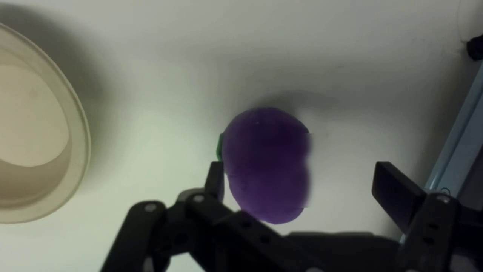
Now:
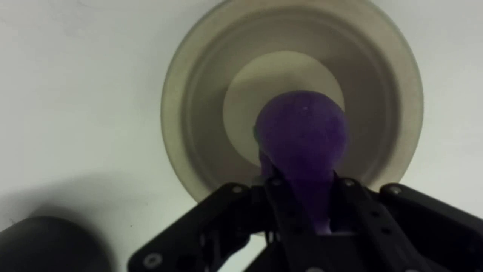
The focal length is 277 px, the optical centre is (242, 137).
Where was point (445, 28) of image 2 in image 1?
[141, 98]
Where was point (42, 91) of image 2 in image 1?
out of view
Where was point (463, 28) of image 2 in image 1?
[154, 103]
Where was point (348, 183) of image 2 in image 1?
on the gripper
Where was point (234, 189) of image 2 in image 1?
on the gripper
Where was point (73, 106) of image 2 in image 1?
out of view
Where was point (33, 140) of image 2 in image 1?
out of view
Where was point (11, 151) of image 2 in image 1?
out of view
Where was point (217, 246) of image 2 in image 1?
on the gripper
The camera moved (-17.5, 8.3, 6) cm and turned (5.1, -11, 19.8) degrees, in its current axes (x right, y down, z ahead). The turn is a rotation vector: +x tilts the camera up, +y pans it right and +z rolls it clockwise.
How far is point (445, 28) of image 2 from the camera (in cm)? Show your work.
Match in image 1: (141, 98)
Lens distortion: small
Without the rotation = (141, 98) rotated by (-5.1, 11, -19.8) degrees = (195, 149)
Parallax in x = 195 - 445 = -250 px
Pixels from centre = 195 - 242 = -47 px
Depth = (focal length * move right - pixels from centre * move ahead) / parallax = (277 * (-17.5) - (-47) * 6) / (-250) = (-4847.5 - (-282)) / (-250) = -4565.5 / (-250) = 18.3 cm
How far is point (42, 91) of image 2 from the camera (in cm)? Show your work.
Match in image 1: out of view, so can't triangulate
Estimated depth ~ 21.9 cm
